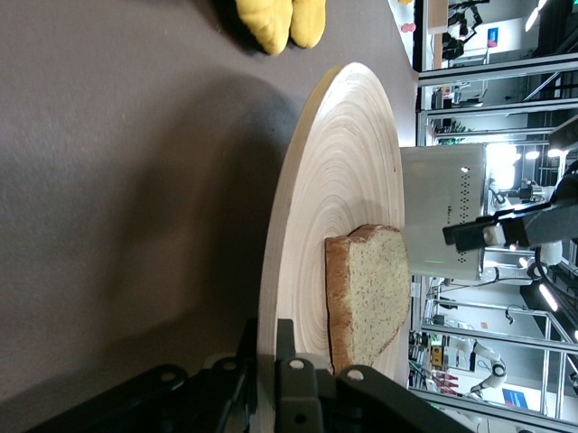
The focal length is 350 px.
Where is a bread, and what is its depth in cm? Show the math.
Location: (368, 281)
Endpoints: (364, 226), (373, 361)
Span in the image = sqrt((373 - 364)**2 + (361 - 226)**2) = 135 px
True span ~ 10.8 cm
Distance from the camera = focal length * true span / span in the image = 350 * 10.8 / 135 = 28.0 cm
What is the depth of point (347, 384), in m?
0.106
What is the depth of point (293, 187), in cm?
14.6
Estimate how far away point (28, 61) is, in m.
0.103
